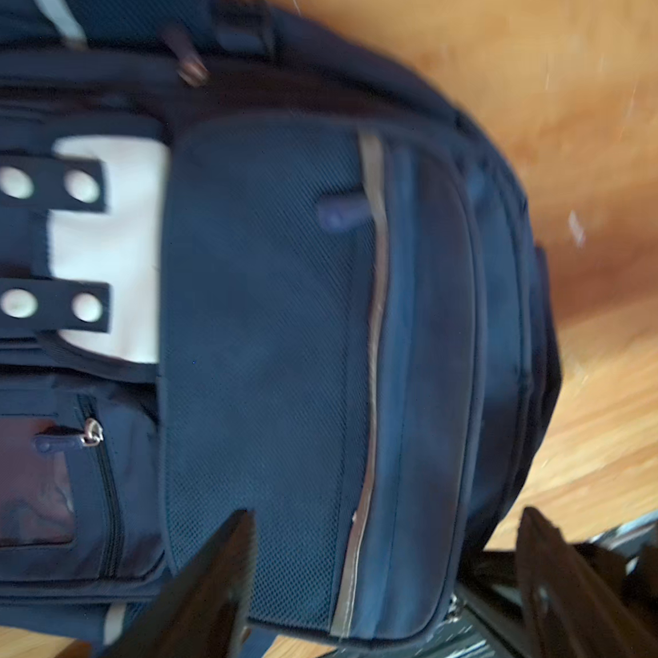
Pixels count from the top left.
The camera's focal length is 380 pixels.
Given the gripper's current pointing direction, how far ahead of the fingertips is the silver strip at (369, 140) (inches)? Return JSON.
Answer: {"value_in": 4.6}
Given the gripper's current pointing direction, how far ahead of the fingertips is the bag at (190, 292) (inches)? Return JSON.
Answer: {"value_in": 4.4}
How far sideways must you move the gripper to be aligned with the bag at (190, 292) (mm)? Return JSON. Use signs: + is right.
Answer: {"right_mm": -92}
